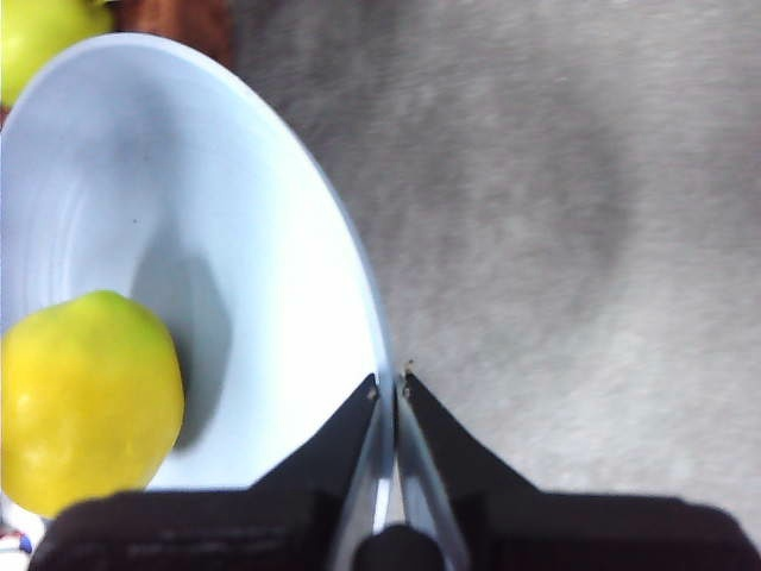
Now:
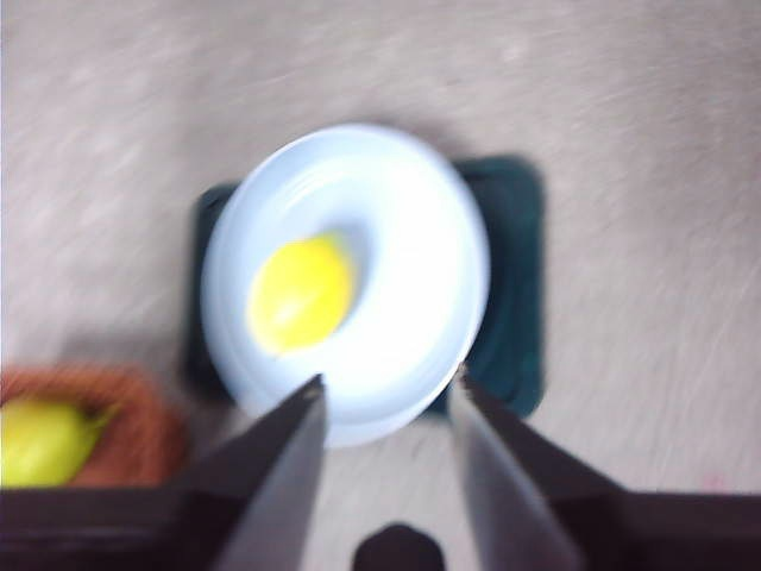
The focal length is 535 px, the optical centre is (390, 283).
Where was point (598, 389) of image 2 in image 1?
out of view
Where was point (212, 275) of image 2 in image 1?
out of view
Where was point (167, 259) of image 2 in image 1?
out of view
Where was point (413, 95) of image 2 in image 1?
out of view
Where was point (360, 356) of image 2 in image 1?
out of view
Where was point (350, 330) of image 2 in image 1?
out of view
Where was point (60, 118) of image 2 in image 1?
out of view
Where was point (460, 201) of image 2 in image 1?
out of view
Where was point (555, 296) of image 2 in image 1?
out of view
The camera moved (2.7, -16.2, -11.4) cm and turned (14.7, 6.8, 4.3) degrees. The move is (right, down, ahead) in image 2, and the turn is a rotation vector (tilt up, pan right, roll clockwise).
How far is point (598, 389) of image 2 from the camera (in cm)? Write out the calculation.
Same point in image 1: out of view, so can't triangulate
Depth by eye ~ 28.6 cm
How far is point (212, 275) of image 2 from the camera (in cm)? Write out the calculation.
Same point in image 1: out of view, so can't triangulate
Depth by eye ~ 36.9 cm
